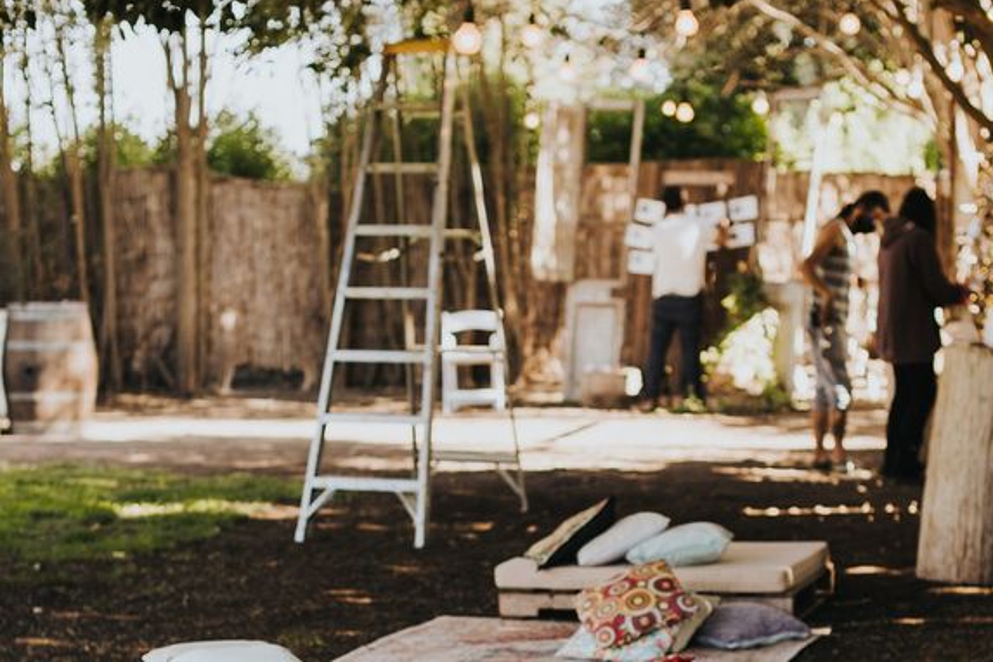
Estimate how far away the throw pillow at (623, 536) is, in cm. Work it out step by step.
Edge pixels: (581, 566), (660, 513)
Real size ≈ 36.0 cm
Size in pixels = √((660 − 581)² + (566 − 513)²) = 95 px
Focal length ≈ 1940 px
Depth = focal length × real size / size in pixels = 1940 × 36.0 / 95 = 735.2 cm
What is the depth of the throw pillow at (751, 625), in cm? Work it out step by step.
Edge pixels: (695, 633), (810, 633)
Real size ≈ 39.5 cm
Size in pixels = 810 − 695 = 115 px
Depth = focal length × real size / size in pixels = 1940 × 39.5 / 115 = 666.3 cm
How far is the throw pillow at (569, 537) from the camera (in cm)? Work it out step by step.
Edge pixels: (534, 564), (615, 504)
Real size ≈ 38.3 cm
Size in pixels = √((615 − 534)² + (564 − 504)²) = 101 px
Depth = focal length × real size / size in pixels = 1940 × 38.3 / 101 = 735.7 cm
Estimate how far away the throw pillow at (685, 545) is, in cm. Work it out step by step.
Edge pixels: (626, 553), (732, 542)
Real size ≈ 39.2 cm
Size in pixels = √((732 − 626)² + (553 − 542)²) = 107 px
Depth = focal length × real size / size in pixels = 1940 × 39.2 / 107 = 710.7 cm
